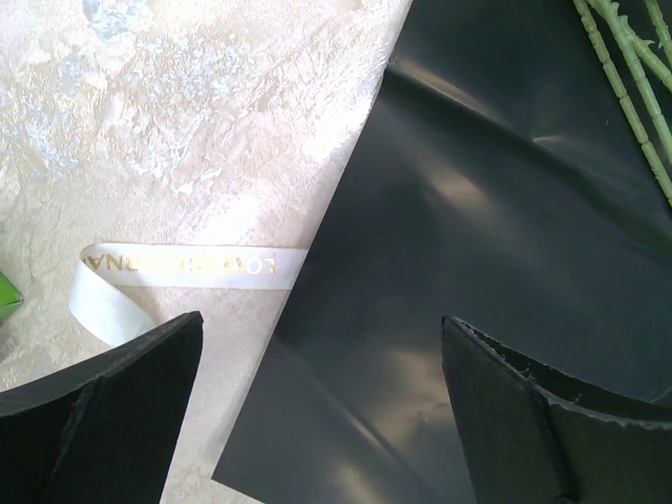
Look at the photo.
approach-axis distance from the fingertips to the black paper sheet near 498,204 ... 100 mm.
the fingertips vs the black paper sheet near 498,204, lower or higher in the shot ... Lower.
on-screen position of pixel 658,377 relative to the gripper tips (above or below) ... Below.
